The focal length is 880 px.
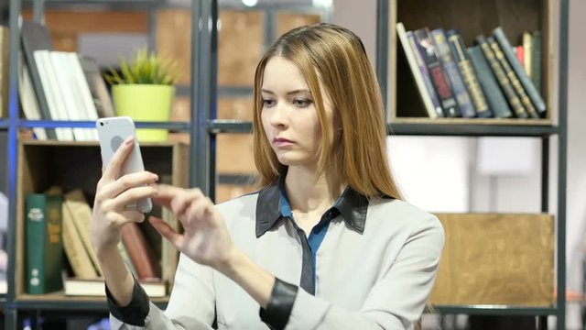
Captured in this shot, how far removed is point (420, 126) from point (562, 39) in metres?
0.47

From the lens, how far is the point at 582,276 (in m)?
5.37

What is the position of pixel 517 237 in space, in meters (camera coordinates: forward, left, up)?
(2.47, -0.63, -0.20)

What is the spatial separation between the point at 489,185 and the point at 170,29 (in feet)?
7.42

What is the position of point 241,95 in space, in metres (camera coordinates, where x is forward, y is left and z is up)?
(5.68, 0.33, 0.45)

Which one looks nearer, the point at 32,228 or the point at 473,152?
the point at 32,228

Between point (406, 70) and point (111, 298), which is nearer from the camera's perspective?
point (111, 298)

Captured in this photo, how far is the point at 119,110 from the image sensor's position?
103 inches

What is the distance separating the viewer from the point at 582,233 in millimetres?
5566

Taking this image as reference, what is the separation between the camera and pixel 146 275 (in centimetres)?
257

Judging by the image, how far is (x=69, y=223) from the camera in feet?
8.46

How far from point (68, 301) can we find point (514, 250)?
1.27 metres

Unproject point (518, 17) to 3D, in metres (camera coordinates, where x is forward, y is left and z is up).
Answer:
(2.70, -0.69, 0.45)

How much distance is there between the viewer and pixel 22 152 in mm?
2529

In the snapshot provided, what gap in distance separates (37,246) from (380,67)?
1.10 m

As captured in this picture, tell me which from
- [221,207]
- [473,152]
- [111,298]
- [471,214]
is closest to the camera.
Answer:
[111,298]

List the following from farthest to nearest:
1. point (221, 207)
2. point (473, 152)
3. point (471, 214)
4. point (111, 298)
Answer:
point (473, 152) > point (471, 214) > point (221, 207) > point (111, 298)

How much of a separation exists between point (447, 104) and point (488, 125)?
5.0 inches

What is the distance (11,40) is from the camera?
2.52m

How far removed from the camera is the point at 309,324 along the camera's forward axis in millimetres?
1318

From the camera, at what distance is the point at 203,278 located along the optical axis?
1.62 meters

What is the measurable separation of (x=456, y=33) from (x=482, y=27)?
0.76ft

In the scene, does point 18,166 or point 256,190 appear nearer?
point 256,190
